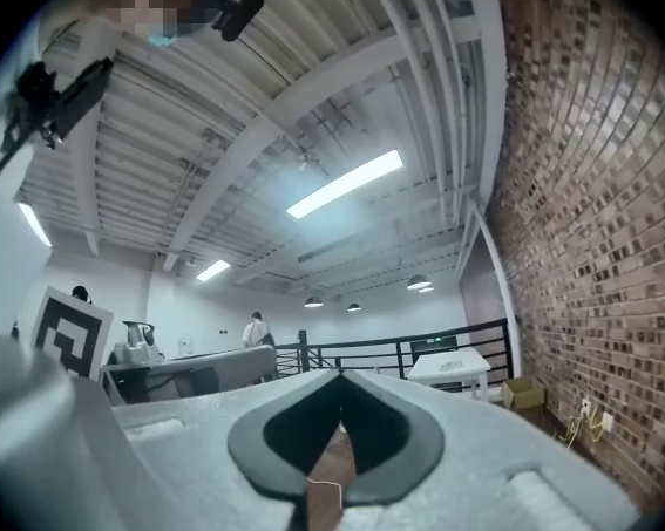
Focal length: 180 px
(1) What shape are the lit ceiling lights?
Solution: Long rectangles
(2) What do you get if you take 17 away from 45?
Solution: 28
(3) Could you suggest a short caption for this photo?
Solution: A gripper's view of a loft-like room
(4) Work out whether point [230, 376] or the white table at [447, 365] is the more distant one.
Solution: white table at [447, 365]
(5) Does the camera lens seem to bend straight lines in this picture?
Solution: Yes, the wide-angle view makes the ceiling beams and brick wall look curved.
